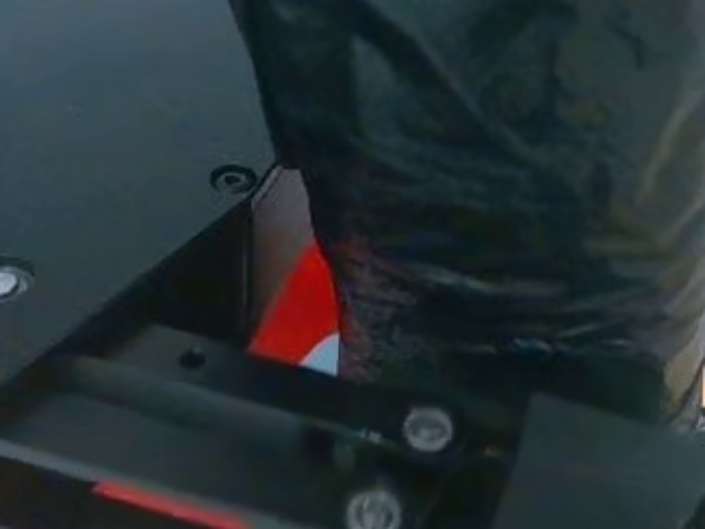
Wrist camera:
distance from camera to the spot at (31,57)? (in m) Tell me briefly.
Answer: The spot at (31,57) has a depth from the camera of 0.109 m.
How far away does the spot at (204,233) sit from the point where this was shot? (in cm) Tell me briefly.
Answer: From the viewpoint of this photo, the spot at (204,233) is 10.3 cm away.
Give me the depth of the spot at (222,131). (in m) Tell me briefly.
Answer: The spot at (222,131) is at a depth of 0.115 m.
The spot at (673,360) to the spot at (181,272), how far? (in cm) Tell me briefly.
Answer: The estimated distance from the spot at (181,272) to the spot at (673,360) is 6.2 cm.
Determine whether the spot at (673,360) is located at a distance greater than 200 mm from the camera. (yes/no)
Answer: No
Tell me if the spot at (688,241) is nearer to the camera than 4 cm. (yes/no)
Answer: No
